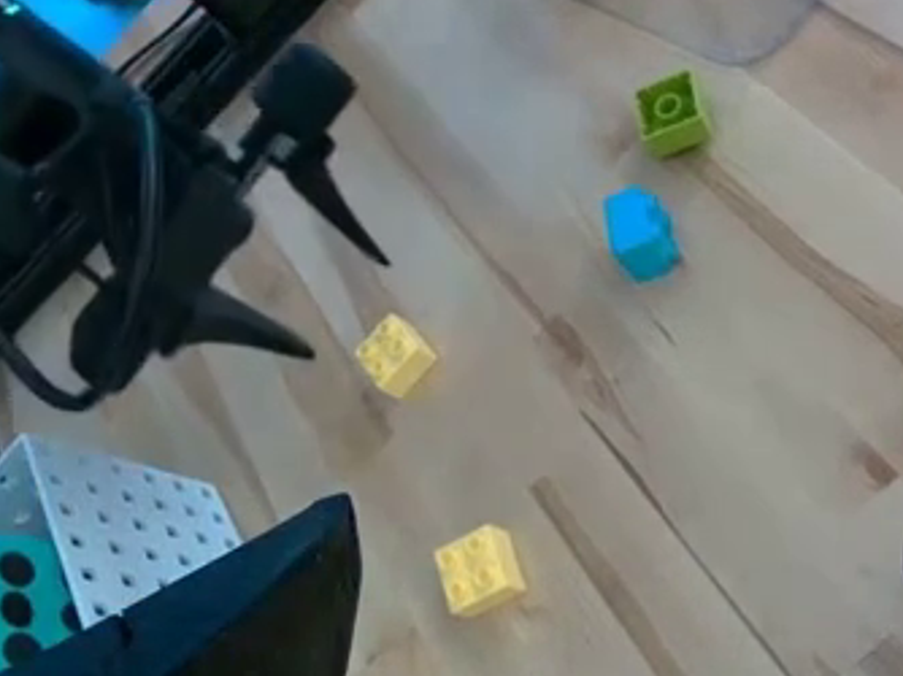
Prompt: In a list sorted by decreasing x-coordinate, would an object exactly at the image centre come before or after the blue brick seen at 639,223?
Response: After.

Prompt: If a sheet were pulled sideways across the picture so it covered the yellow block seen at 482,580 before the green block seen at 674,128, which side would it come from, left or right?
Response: Left.

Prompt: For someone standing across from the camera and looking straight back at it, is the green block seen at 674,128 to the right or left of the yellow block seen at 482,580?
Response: Left.

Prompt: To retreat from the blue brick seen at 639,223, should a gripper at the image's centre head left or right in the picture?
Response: Left.

